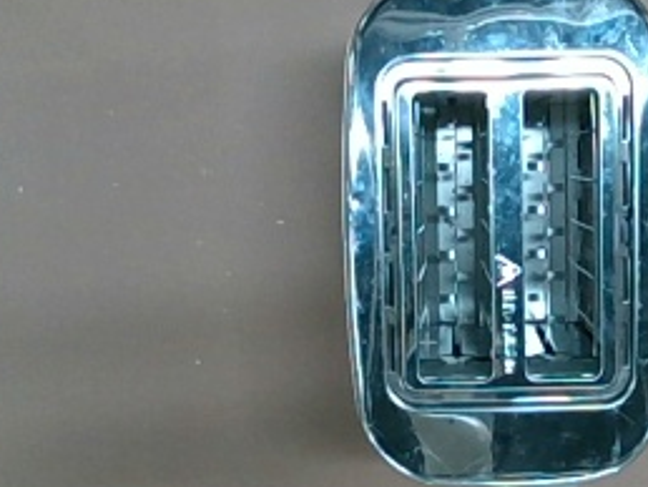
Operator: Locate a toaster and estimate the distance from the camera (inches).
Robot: x=508, y=259, 18.2 inches
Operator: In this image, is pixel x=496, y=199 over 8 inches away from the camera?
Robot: yes
